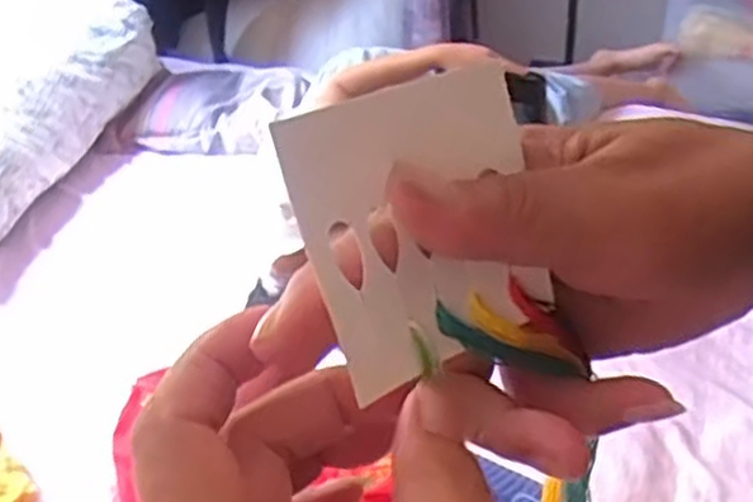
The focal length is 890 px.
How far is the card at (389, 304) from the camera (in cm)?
20.4
